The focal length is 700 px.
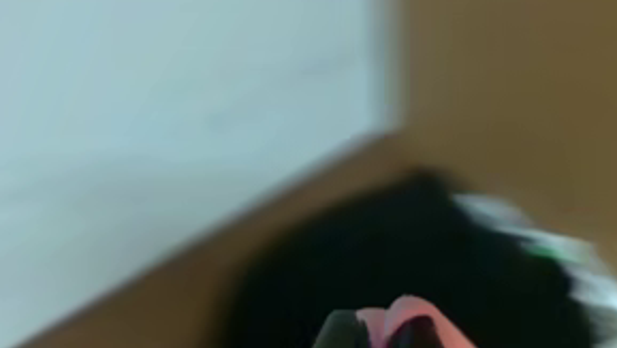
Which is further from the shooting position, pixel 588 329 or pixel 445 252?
pixel 445 252

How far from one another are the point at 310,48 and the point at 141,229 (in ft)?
0.731

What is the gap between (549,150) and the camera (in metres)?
0.577

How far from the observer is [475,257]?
0.602 metres

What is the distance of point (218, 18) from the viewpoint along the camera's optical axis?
563 millimetres

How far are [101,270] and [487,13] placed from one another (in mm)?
406

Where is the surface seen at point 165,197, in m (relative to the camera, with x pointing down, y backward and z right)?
(0.019, -0.641, -0.126)

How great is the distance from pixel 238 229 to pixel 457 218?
0.222m

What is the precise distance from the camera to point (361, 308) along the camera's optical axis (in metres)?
0.581

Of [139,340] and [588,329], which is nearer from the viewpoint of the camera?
[588,329]

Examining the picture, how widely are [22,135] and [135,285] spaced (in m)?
0.207

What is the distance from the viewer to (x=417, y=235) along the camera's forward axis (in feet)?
2.067

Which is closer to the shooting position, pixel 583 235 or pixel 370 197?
pixel 583 235

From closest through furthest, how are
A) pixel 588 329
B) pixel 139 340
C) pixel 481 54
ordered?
pixel 588 329 < pixel 481 54 < pixel 139 340

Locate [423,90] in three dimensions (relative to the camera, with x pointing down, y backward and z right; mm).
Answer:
(-84, -684, 117)

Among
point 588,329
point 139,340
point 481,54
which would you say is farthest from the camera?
point 139,340

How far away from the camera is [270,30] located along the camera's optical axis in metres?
0.600

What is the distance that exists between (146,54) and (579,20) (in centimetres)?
33.1

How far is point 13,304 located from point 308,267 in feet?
0.805

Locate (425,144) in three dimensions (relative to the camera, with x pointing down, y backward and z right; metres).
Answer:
(-0.032, -0.726, 0.125)

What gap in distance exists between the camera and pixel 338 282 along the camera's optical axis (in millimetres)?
601

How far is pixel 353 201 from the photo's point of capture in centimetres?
69.9

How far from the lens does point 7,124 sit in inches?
20.35
